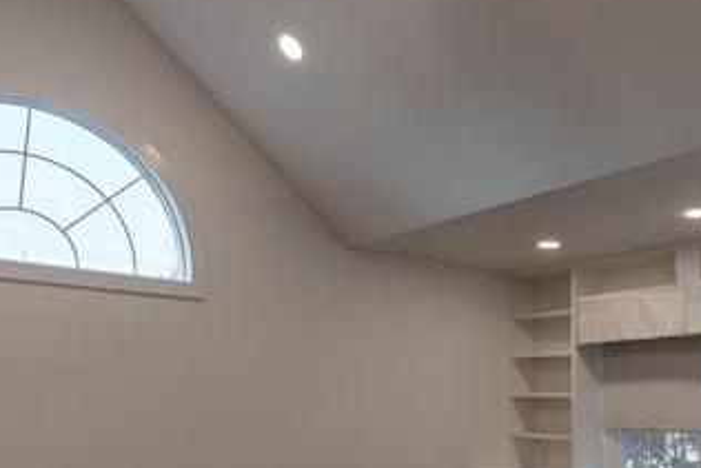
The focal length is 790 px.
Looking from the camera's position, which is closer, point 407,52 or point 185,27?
point 407,52

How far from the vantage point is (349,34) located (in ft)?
12.9

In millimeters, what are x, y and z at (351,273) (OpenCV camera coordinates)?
(20, 278, 5495)

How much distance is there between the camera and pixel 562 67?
128 inches

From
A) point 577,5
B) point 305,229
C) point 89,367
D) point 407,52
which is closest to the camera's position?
point 577,5

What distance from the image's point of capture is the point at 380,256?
5.63 m

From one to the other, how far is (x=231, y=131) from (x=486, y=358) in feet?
8.14

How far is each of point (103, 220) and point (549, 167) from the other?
2519mm

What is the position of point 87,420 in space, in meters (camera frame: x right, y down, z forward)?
(-1.38, 1.01, 4.46)

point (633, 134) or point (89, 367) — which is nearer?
point (633, 134)

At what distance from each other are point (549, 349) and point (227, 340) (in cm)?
245

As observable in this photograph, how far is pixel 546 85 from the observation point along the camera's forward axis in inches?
133

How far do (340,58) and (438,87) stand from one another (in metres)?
0.57

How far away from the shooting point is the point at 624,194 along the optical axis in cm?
383

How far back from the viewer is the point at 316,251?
17.6ft

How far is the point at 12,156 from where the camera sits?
4.55 metres

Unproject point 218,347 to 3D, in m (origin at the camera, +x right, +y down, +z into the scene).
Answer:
(-0.77, 0.69, 4.90)

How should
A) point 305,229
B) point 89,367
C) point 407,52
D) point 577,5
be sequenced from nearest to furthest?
point 577,5, point 407,52, point 89,367, point 305,229

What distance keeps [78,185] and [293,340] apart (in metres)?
1.53

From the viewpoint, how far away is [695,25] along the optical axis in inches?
108

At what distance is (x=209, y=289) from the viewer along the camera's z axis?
194 inches

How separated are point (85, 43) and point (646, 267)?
3.78 m

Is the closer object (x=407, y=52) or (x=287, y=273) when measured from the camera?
(x=407, y=52)
